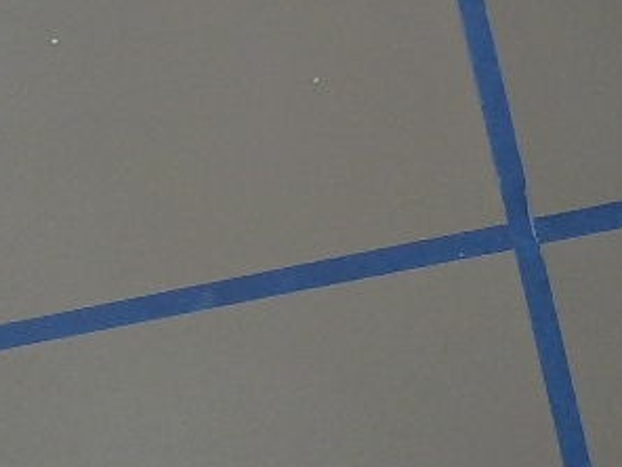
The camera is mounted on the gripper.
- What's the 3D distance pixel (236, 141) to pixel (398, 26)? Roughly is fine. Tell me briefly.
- Looks like 0.07 m.
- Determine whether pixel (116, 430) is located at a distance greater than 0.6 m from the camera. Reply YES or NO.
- NO
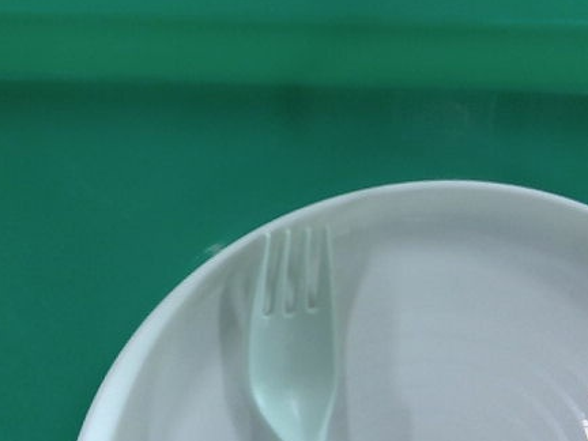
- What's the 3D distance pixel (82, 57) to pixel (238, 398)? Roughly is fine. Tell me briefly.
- Looks like 0.09 m.
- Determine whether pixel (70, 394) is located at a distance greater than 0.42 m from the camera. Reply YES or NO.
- NO
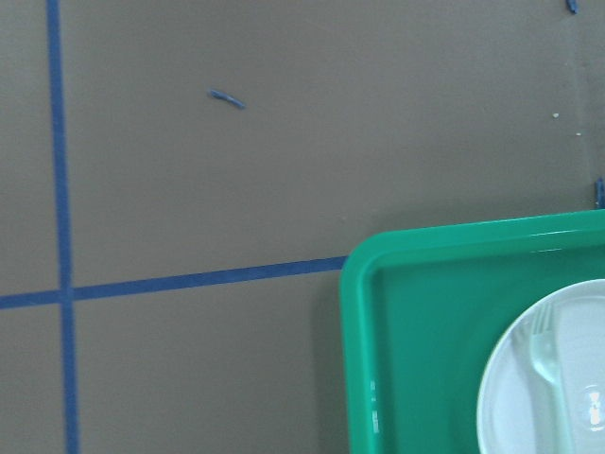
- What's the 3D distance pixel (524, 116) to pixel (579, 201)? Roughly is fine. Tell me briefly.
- Looks like 0.08 m.
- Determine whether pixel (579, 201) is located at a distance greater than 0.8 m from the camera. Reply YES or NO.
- NO
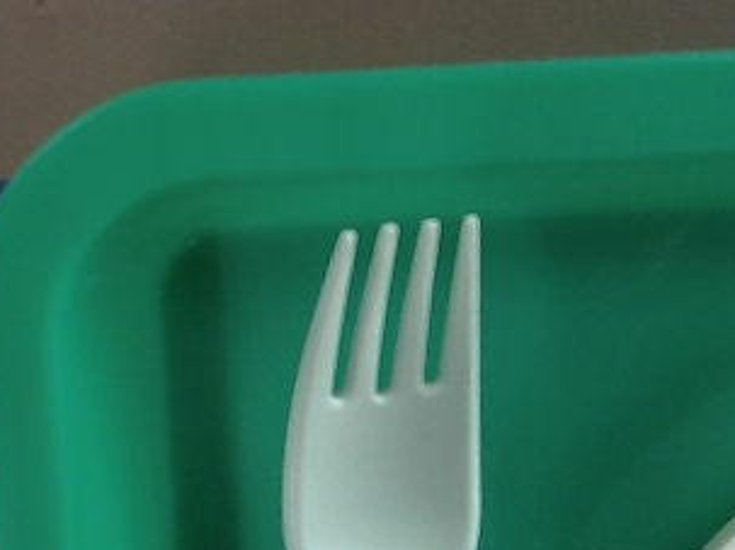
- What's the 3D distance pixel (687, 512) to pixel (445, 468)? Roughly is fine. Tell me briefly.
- Looks like 0.06 m.
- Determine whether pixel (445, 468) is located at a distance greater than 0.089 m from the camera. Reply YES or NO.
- YES
